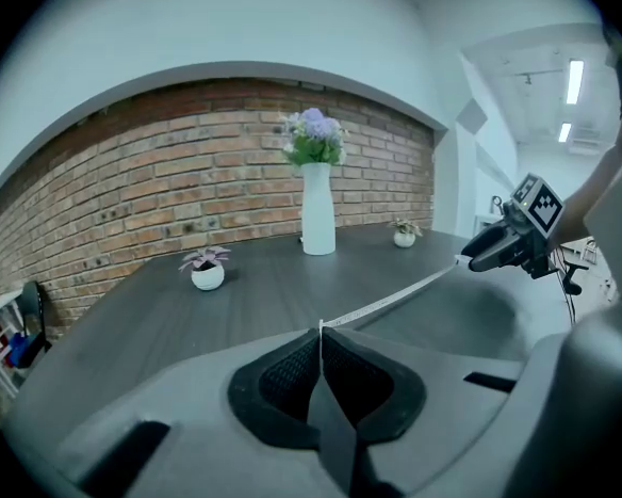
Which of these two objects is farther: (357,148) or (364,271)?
(357,148)

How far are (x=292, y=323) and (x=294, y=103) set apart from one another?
0.791 meters

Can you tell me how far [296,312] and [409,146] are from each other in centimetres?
112.7

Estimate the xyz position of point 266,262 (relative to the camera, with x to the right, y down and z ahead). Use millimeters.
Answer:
(-111, 35, 394)

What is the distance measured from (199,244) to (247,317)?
51.1 centimetres

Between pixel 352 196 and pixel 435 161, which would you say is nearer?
pixel 352 196

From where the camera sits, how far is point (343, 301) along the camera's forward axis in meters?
0.231

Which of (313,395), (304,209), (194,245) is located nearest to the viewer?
(313,395)

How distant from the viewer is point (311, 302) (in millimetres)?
235

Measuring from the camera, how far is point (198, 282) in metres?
0.253

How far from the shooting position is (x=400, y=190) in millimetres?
856

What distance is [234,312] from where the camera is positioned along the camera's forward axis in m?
0.216

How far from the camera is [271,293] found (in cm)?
26.2

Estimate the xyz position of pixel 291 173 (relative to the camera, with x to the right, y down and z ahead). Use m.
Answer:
(-0.082, -0.312, 0.623)

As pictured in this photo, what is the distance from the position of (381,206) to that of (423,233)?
29.8 cm

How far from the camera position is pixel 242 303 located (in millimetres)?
238

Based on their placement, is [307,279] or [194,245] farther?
[194,245]

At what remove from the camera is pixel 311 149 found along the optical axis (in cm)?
31.7

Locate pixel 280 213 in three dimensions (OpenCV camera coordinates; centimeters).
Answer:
(-12.6, -14.6, 65.1)

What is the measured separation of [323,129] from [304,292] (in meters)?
0.304

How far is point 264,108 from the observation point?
51.0 centimetres

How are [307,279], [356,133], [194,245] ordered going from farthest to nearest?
[356,133] → [194,245] → [307,279]

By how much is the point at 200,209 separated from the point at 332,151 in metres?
0.514
